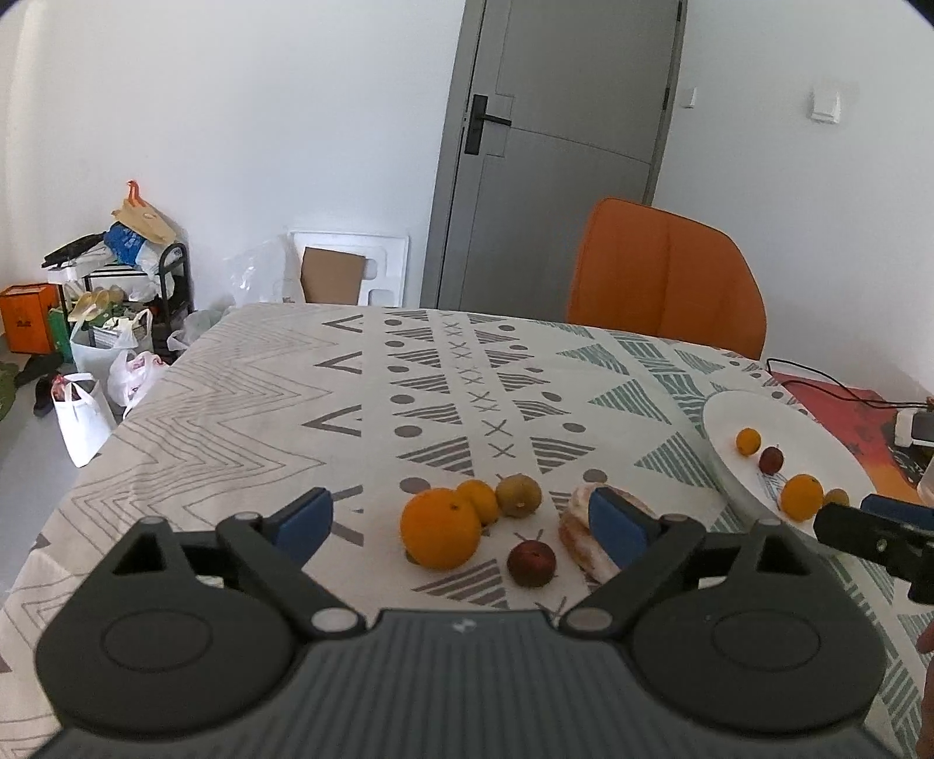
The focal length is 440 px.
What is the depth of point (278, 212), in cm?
144.4
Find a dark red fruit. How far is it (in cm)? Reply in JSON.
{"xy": [530, 562], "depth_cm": 20.4}
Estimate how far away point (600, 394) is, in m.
0.38
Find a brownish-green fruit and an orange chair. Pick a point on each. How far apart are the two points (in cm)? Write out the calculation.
Brownish-green fruit: at (518, 495), depth ≈ 24.1 cm
Orange chair: at (666, 278), depth ≈ 77.2 cm
Offset in the image plane ≈ 46.4 cm
Depth offset = 77.2 − 24.1 = 53.1 cm
Distance = √(offset in the image plane² + depth offset²) = √(46.4² + 53.1²) = 70.5 cm
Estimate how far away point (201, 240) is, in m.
1.44
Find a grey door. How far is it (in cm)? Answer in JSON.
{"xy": [561, 152], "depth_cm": 144.2}
